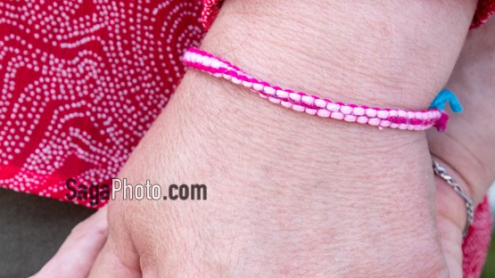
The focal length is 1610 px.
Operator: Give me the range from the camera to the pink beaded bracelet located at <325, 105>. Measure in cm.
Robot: Roughly 39.3 cm from the viewpoint.
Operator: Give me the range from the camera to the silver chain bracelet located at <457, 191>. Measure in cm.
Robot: Roughly 44.7 cm from the viewpoint.
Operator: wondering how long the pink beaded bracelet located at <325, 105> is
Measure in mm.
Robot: That's around 67 mm.
